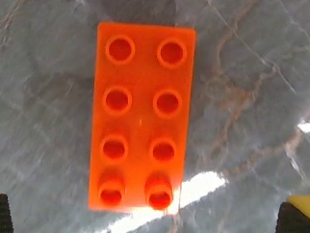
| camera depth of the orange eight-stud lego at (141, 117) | 0.124 m |
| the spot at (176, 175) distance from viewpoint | 0.130 m |
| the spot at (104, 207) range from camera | 0.129 m |
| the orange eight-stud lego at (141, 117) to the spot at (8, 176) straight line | 0.055 m |
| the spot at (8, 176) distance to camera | 0.138 m |
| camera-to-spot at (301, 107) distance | 0.138 m |
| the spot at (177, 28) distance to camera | 0.118 m |
